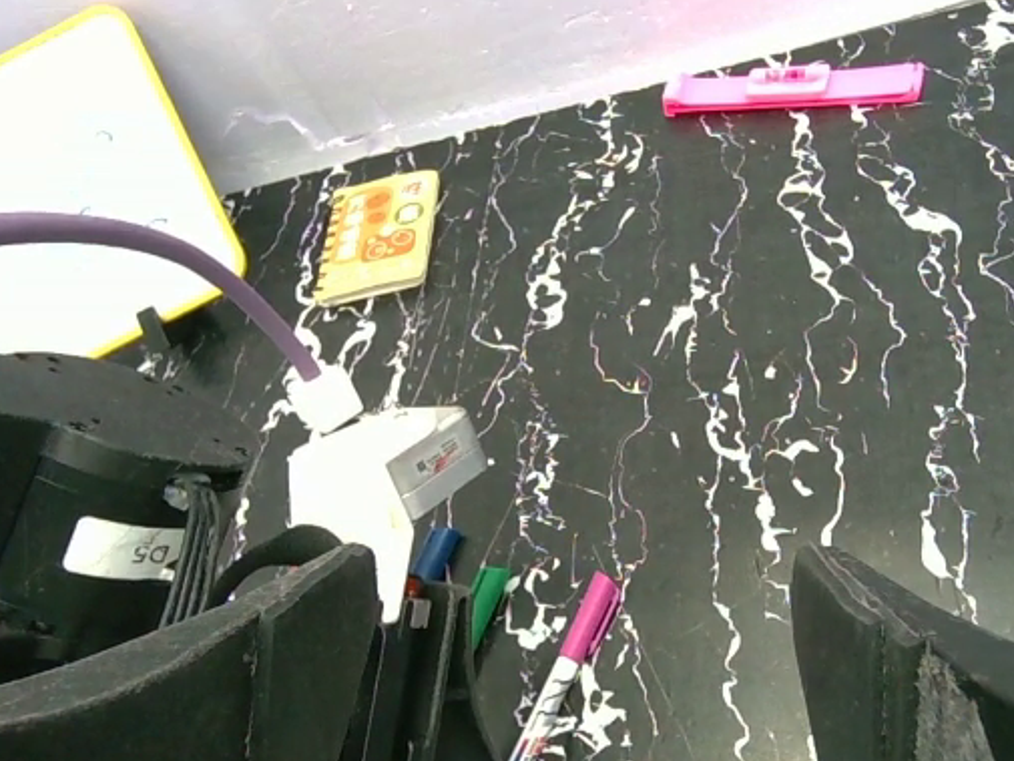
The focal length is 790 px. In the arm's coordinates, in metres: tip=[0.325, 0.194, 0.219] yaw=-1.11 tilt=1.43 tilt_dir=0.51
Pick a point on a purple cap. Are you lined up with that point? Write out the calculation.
Purple cap: at (599, 605)
Spot straight below the gripper: (762, 759)
Offset right in the picture ≈ -0.065 m
Offset up in the picture ≈ 0.070 m
Picture right, in the arm's axes = (cos(yaw), sin(yaw)) = (cos(-1.11), sin(-1.11)) = (0.445, -0.896)
Picture up, in the arm's axes = (-sin(yaw), cos(yaw)) = (0.896, 0.445)
Move = offset right · picture right + offset up · picture up = -0.065 · (0.445, -0.896) + 0.070 · (0.896, 0.445) = (0.034, 0.089) m
Target = tip + move = (0.325, 0.194) + (0.034, 0.089) = (0.359, 0.283) m
Length of the move = √(0.034² + 0.089²) = 0.095 m
Lined up (within 0.02 m)? 0.095 ≥ 0.02, so no
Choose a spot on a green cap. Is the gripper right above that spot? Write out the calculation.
Green cap: at (492, 579)
Spot straight below the gripper: (762, 759)
Offset right in the picture ≈ -0.118 m
Offset up in the picture ≈ 0.090 m
Picture right, in the arm's axes = (cos(yaw), sin(yaw)) = (cos(-1.11), sin(-1.11)) = (0.445, -0.896)
Picture up, in the arm's axes = (-sin(yaw), cos(yaw)) = (0.896, 0.445)
Move = offset right · picture right + offset up · picture up = -0.118 · (0.445, -0.896) + 0.090 · (0.896, 0.445) = (0.028, 0.146) m
Target = tip + move = (0.325, 0.194) + (0.028, 0.146) = (0.353, 0.340) m
Length of the move = √(0.028² + 0.146²) = 0.149 m
Lined up (within 0.02 m)? 0.149 ≥ 0.02, so no
